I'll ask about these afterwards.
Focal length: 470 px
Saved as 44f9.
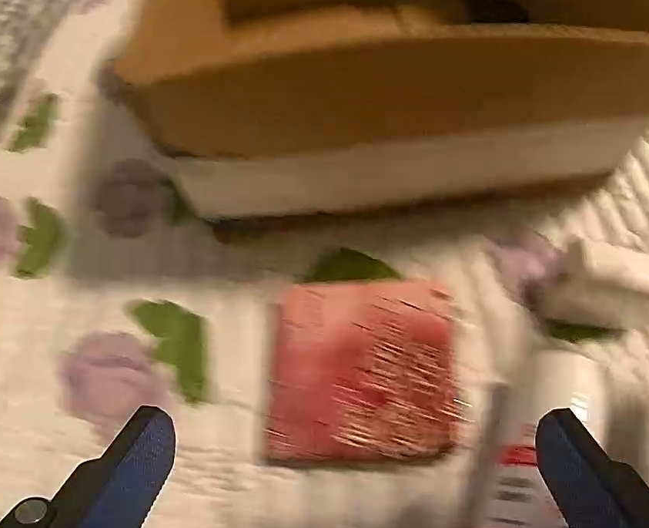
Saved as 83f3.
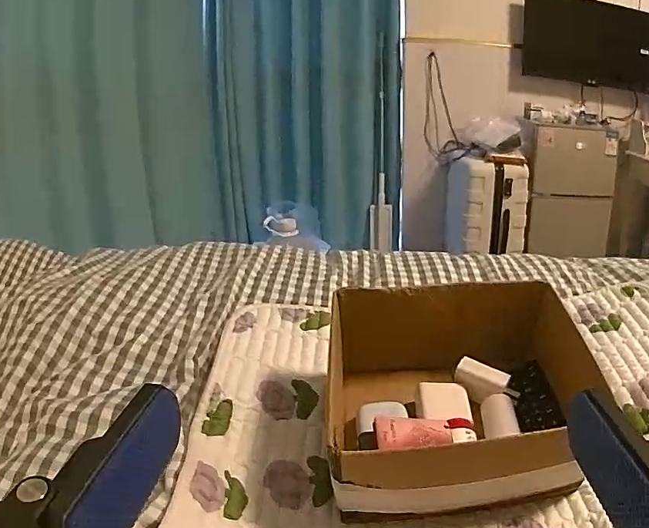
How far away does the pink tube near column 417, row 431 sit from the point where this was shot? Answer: The camera is 371 mm from the pink tube near column 417, row 431.
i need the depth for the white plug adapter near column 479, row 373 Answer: It's about 430 mm away.
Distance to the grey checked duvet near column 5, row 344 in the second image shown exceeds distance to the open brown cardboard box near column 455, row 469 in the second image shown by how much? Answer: Depth difference is 120 mm.
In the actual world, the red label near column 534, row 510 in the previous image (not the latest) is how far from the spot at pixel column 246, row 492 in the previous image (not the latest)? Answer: Around 94 mm.
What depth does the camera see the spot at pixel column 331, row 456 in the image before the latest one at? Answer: The camera is 148 mm from the spot at pixel column 331, row 456 in the image before the latest one.
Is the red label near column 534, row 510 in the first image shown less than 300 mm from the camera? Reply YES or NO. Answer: YES.
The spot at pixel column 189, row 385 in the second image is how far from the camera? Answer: The depth is 421 mm.
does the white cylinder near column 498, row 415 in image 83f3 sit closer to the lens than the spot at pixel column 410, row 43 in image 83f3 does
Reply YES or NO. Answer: YES.
